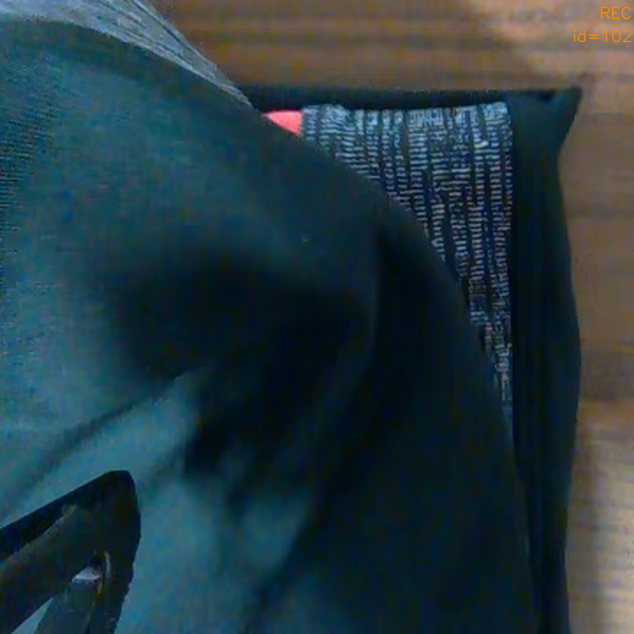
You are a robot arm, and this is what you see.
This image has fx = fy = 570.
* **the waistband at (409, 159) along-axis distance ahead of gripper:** 0.033 metres
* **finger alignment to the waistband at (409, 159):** right 0.003 metres and up 0.054 metres
